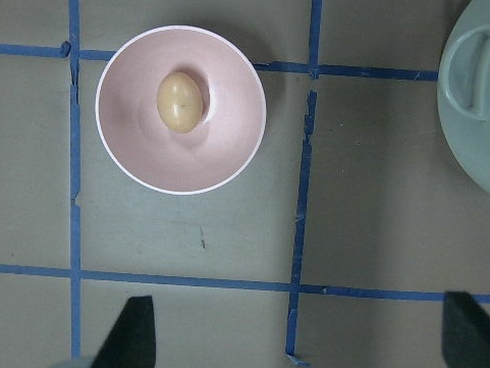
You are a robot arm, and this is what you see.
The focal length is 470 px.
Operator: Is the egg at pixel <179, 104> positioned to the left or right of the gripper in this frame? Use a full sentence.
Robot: The egg at pixel <179, 104> is positioned to the gripper's left.
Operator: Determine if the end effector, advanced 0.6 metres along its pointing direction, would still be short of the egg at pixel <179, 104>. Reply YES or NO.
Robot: NO
